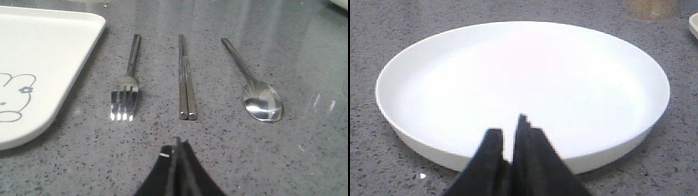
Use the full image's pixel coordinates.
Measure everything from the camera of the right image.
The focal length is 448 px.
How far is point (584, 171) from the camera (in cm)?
22.7
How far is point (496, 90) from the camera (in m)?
0.311
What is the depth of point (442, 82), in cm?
31.9
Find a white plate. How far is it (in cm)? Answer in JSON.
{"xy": [525, 82], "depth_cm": 32.0}
